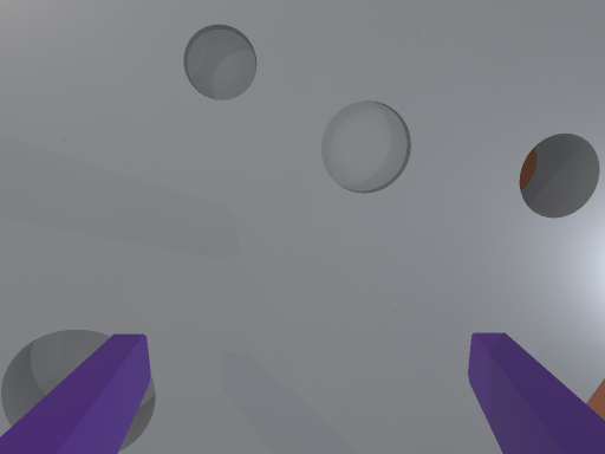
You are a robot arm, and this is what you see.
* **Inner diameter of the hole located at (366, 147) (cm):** 2.3
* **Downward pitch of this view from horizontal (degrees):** 75
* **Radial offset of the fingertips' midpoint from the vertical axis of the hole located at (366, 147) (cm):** 4.5
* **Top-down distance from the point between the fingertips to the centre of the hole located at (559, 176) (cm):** 8.0
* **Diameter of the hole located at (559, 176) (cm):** 2.3
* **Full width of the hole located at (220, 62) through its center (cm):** 1.7
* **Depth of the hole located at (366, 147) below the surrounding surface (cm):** 0.3
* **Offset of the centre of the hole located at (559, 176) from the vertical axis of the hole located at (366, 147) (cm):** 5.5
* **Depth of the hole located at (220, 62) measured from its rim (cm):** 0.8
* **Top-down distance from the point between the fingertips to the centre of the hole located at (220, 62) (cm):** 6.4
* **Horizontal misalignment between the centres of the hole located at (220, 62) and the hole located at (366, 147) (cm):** 4.2
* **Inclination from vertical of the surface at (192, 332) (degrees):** 90
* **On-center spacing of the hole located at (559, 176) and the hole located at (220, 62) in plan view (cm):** 9.5
